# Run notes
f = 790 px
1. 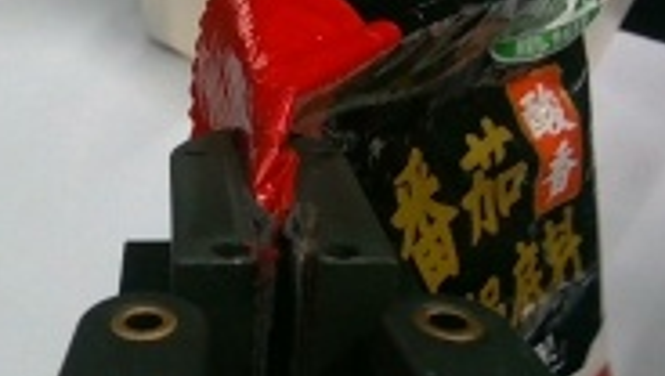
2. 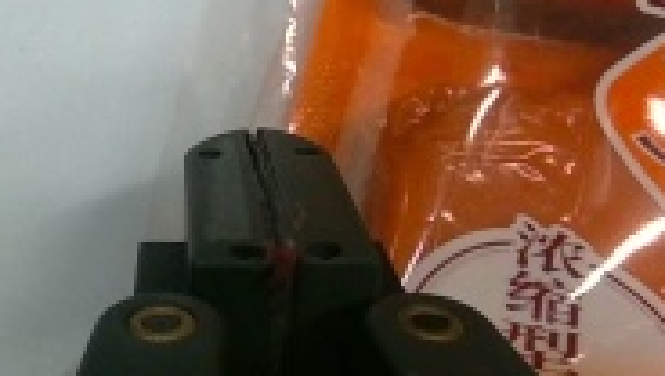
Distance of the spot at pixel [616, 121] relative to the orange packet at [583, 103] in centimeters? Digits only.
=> 0.5
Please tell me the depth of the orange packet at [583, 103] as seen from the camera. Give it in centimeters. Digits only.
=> 10.9
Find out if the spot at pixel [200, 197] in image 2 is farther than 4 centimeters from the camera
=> Yes.
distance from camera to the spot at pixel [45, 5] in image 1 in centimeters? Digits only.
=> 45.8
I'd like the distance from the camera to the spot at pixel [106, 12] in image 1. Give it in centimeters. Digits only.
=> 45.7
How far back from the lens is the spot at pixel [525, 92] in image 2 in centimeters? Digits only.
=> 10.8
